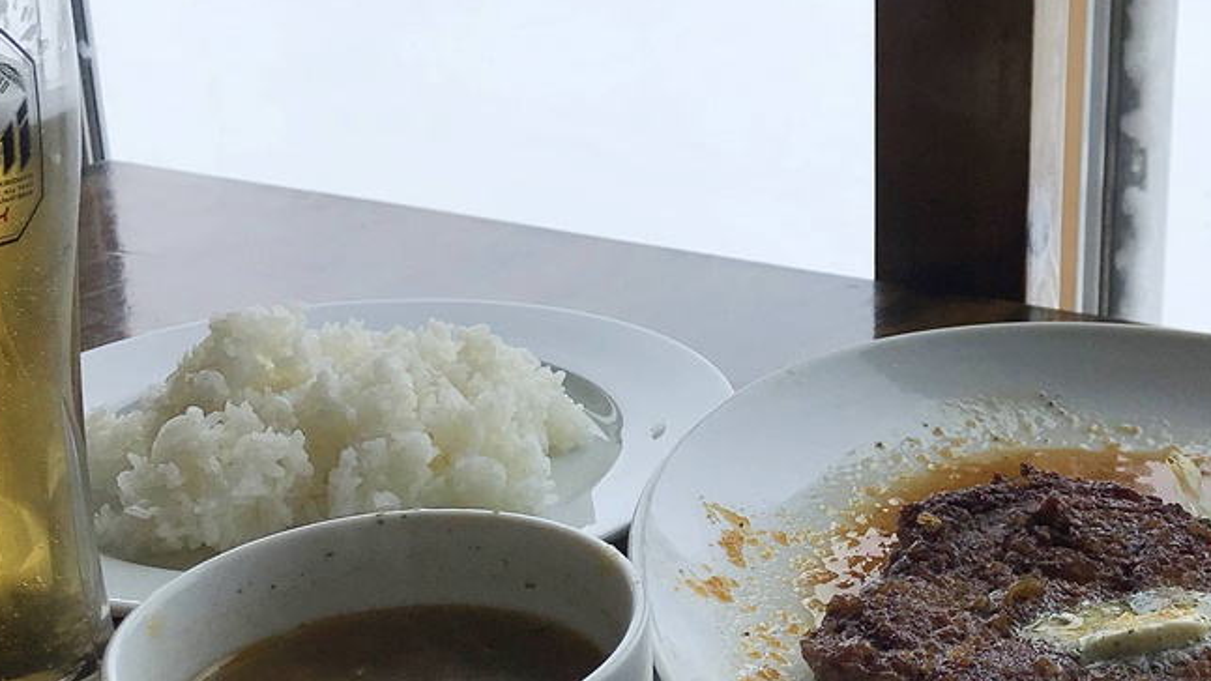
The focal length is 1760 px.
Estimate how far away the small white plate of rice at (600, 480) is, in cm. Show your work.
Edges: (87, 406), (647, 328)
Actual size ≈ 17.4 cm
Size in pixels = sqrt((647 - 87)^2 + (406 - 328)^2) = 565 px
Depth = focal length * actual size / size in pixels = 1760 * 17.4 / 565 = 54.2 cm
